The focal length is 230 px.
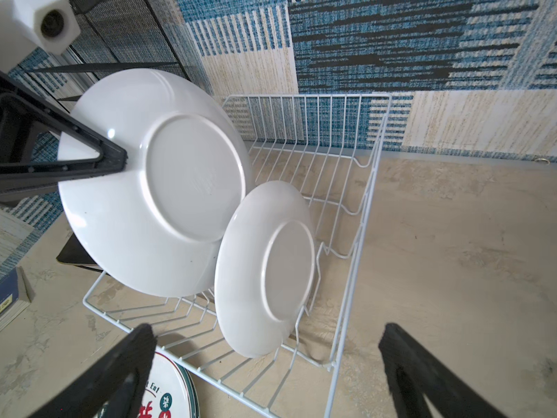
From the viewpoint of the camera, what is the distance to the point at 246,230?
24.3 cm

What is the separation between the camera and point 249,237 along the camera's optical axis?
0.798ft

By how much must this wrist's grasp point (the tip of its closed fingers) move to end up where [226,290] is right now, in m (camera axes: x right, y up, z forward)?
(-0.046, -0.024, 0.132)

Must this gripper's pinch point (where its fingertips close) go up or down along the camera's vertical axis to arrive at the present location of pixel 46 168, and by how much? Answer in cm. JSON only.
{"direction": "up", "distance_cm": 7.2}

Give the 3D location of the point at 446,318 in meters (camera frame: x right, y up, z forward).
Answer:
(0.218, -0.133, 0.318)

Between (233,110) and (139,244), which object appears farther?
(233,110)

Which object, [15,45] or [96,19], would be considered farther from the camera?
[96,19]

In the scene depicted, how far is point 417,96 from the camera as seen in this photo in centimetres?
42.0

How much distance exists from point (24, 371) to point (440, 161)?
2.726 feet

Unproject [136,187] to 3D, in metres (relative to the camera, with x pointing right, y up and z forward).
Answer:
(-0.117, 0.016, 0.189)

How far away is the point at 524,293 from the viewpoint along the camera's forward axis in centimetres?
31.6

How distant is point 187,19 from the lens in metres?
0.447

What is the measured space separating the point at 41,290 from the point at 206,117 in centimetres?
55.8

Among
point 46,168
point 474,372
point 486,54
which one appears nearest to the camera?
point 46,168

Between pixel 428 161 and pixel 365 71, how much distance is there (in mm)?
196

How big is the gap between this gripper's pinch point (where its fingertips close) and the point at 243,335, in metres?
0.164

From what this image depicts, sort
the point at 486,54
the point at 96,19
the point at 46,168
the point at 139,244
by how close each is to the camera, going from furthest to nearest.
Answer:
the point at 96,19
the point at 486,54
the point at 139,244
the point at 46,168

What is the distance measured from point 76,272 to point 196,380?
363 mm

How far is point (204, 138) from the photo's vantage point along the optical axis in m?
0.230

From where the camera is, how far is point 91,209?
175mm

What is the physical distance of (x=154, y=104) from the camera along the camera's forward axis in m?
0.198

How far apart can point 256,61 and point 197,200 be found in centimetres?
36.2

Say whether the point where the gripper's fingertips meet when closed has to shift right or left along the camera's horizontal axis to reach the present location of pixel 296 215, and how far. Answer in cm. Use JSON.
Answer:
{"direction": "right", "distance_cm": 2.8}

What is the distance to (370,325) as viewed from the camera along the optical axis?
1.080ft

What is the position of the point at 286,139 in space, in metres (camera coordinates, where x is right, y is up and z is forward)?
(0.018, 0.161, 0.581)

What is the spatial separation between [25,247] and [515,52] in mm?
1087

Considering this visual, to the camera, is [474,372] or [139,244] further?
[474,372]
